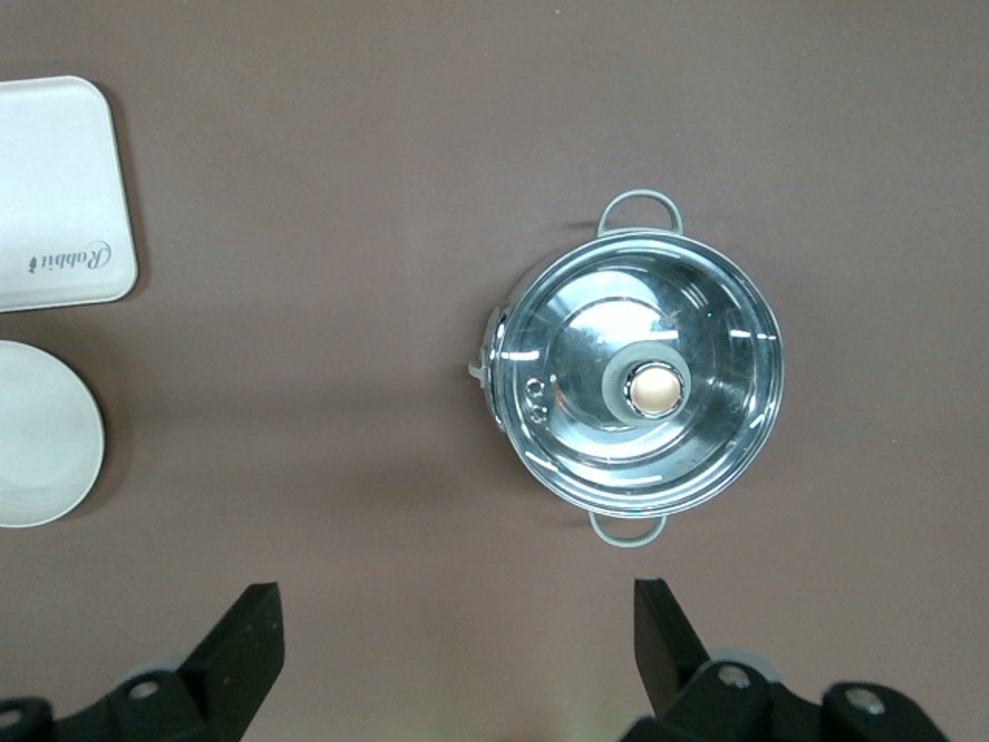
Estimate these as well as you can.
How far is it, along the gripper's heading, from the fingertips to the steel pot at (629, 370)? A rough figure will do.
29 cm more.
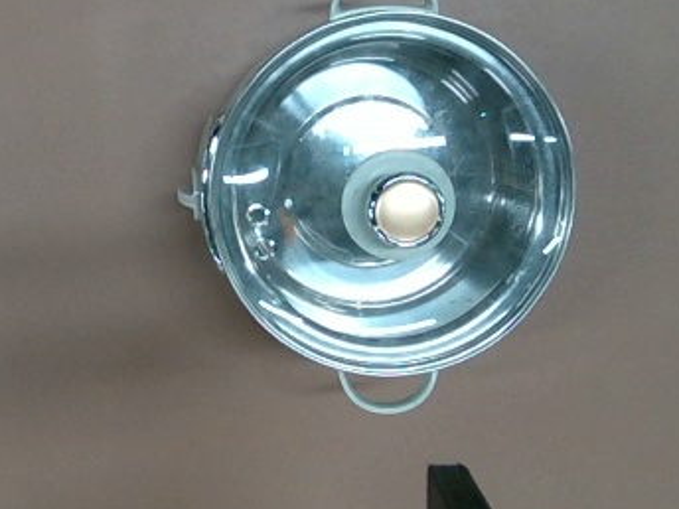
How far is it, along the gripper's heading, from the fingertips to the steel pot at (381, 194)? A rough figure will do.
29 cm more.
